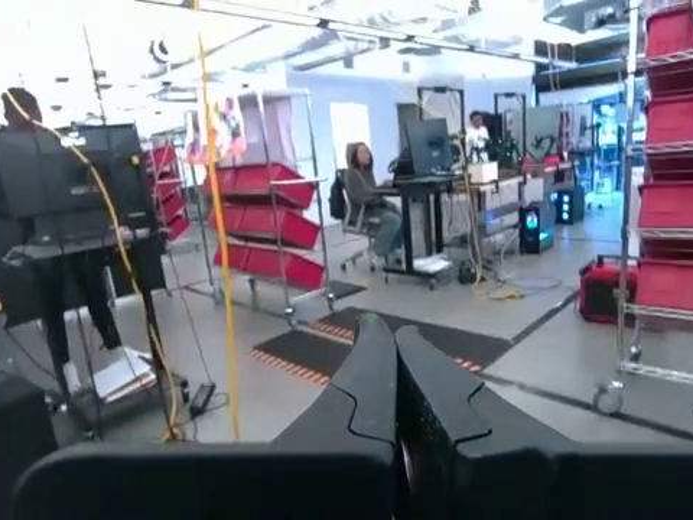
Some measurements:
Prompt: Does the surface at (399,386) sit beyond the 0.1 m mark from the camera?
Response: nope

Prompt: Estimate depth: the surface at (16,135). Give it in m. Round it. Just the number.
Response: 2.0

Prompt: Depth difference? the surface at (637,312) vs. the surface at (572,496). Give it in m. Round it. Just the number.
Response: 2.0

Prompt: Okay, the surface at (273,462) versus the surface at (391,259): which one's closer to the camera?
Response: surface at (273,462)

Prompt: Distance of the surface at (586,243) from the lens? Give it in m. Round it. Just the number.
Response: 4.8

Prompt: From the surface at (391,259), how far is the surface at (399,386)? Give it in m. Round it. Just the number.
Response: 4.4

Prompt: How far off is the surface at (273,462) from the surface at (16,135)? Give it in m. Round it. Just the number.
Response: 2.5

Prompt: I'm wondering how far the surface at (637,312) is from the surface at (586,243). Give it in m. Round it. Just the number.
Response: 3.1

